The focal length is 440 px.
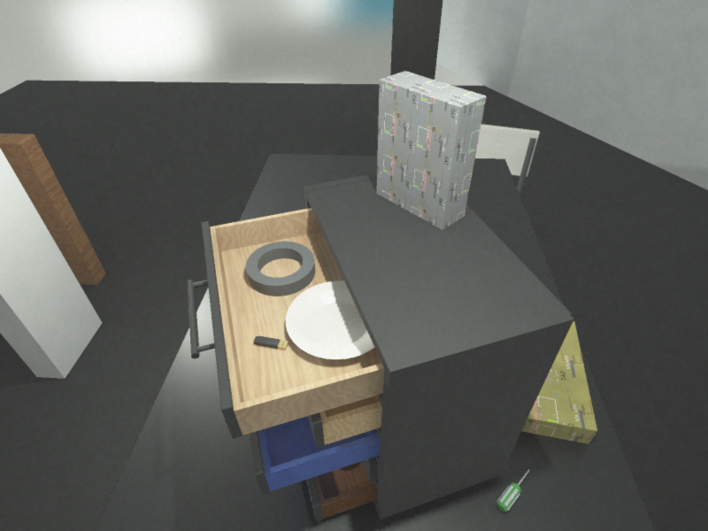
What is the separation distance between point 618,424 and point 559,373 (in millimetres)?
1175

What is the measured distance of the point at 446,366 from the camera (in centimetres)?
52.4

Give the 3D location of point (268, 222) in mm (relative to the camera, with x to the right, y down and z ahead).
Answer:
(-154, -77, 786)

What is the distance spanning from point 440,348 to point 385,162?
34.3cm

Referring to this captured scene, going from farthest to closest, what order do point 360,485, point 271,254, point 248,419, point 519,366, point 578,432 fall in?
1. point 578,432
2. point 360,485
3. point 271,254
4. point 519,366
5. point 248,419

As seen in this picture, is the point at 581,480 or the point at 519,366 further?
the point at 581,480

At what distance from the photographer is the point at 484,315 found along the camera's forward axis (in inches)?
21.91

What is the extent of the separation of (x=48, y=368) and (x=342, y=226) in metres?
1.946

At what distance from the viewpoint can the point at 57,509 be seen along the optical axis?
5.255ft

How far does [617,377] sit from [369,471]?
1759mm

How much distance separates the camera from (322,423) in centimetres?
57.3

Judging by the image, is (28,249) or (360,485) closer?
(360,485)

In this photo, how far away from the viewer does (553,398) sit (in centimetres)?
90.6

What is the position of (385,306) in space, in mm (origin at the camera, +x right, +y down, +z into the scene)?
(41, 54, 570)

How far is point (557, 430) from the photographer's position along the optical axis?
880 mm

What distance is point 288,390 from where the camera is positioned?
512 mm

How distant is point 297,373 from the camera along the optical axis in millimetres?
593
